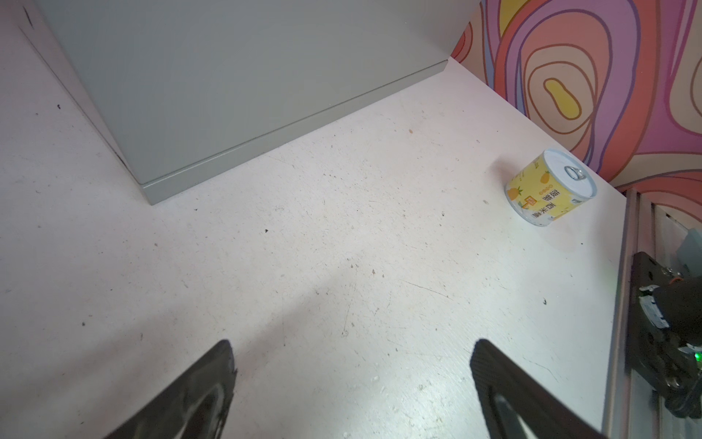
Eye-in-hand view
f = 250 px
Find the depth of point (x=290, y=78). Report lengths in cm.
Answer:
21.5 centimetres
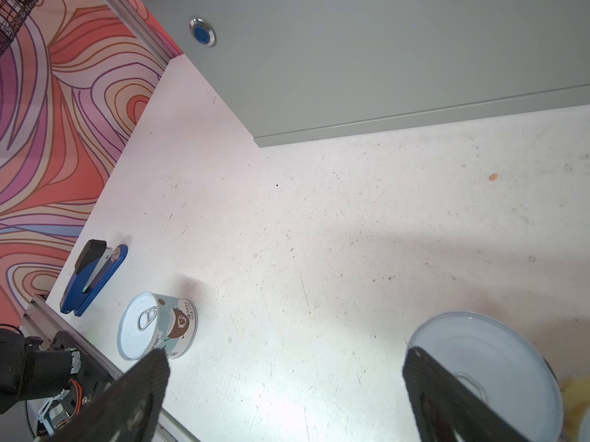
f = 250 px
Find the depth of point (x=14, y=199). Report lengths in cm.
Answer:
53.8 centimetres
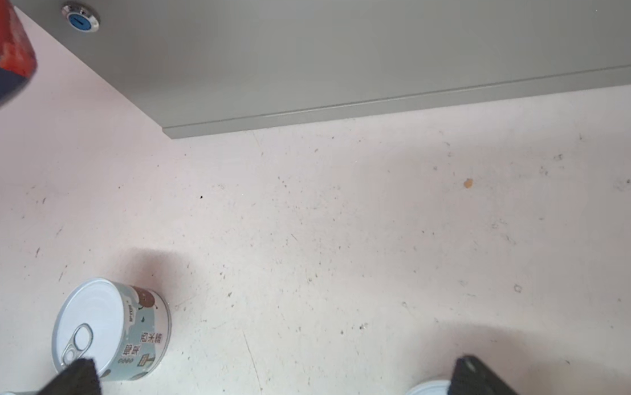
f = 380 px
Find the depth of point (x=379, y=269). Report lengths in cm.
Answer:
31.5 centimetres
